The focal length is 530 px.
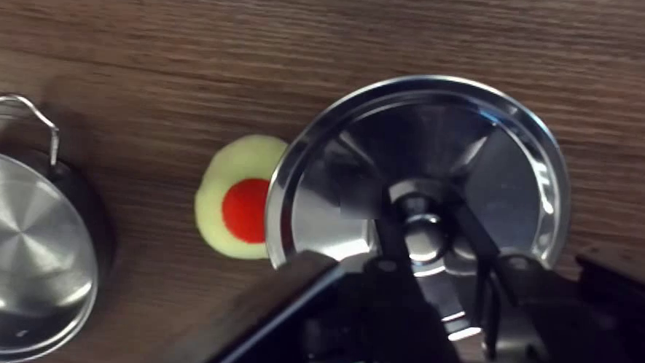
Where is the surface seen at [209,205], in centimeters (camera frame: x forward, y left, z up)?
(20.6, 4.3, -0.9)

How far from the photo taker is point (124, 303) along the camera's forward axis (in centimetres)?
25.7

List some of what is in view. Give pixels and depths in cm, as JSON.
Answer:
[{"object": "lid", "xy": [419, 141], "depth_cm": 17.2}]

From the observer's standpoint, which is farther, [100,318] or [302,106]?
[100,318]

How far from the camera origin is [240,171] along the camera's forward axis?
0.661 feet

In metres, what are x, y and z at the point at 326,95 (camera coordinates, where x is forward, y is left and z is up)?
(0.222, -0.002, 0.036)

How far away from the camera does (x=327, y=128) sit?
173 mm

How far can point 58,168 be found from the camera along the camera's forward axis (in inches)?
9.19

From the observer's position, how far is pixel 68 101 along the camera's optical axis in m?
0.232

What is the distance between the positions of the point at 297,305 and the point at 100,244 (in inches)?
6.13

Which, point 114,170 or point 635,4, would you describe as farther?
point 114,170

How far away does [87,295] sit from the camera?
0.824 ft

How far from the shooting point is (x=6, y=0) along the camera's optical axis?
222mm

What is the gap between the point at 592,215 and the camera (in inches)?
8.89

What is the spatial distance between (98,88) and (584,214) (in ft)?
0.700

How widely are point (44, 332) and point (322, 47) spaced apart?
18.3 centimetres

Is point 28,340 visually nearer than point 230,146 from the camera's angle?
No

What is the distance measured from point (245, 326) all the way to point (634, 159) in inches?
7.41
